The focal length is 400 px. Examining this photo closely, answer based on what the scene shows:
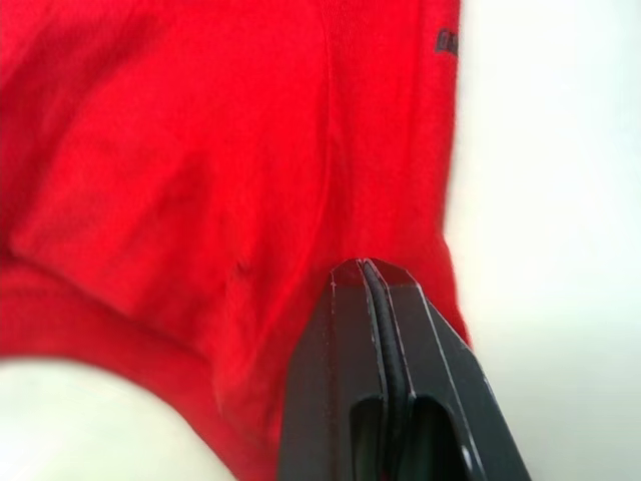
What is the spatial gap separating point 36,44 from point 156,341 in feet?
0.27

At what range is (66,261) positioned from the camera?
3.66 inches

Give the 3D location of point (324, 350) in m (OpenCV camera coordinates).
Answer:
(0.001, 0.018, 0.064)

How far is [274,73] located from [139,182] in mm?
44

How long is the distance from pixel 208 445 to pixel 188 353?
0.068 feet

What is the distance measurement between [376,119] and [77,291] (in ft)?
0.28

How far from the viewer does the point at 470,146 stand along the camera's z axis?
108 millimetres

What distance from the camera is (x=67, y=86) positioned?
0.10 m

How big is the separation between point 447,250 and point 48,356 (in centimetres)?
10.0

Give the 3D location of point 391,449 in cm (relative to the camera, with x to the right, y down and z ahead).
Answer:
(1.1, 3.2, 5.9)

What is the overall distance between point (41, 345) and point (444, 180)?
0.11 m

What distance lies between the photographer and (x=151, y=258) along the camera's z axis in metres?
0.09

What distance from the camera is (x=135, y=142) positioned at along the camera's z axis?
0.328 ft

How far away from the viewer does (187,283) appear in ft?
0.30

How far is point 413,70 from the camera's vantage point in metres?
0.10

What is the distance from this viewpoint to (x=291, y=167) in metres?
0.10

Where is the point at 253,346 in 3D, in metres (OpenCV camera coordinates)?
(-0.014, 0.022, 0.083)

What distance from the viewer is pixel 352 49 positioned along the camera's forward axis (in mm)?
104
